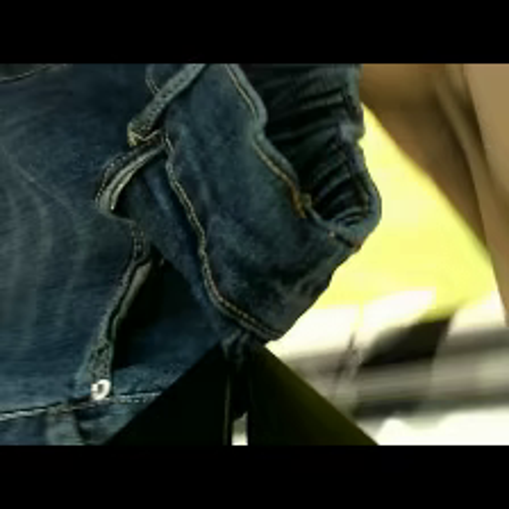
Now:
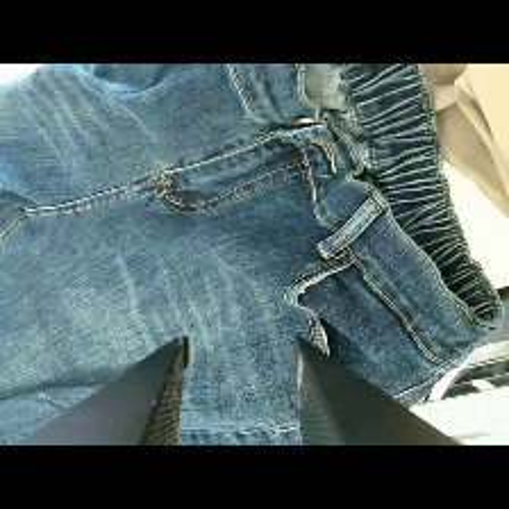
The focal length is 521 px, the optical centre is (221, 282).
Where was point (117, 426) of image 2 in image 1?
on the gripper
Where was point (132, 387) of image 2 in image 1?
on the gripper
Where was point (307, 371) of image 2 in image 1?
on the gripper
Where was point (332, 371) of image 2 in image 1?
on the gripper
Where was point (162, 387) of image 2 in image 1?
on the gripper
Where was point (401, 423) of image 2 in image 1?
on the gripper
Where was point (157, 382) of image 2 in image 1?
on the gripper
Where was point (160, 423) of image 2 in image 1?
on the gripper
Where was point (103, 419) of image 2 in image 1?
on the gripper
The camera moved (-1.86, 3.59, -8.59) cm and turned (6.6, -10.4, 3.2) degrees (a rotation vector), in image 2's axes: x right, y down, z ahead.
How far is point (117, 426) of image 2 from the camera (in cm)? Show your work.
Match in image 1: it moves with the camera, so can't triangulate
Estimated depth: about 10.7 cm
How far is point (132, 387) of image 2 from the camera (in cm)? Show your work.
Match in image 1: it moves with the camera, so can't triangulate
Estimated depth: about 12.7 cm
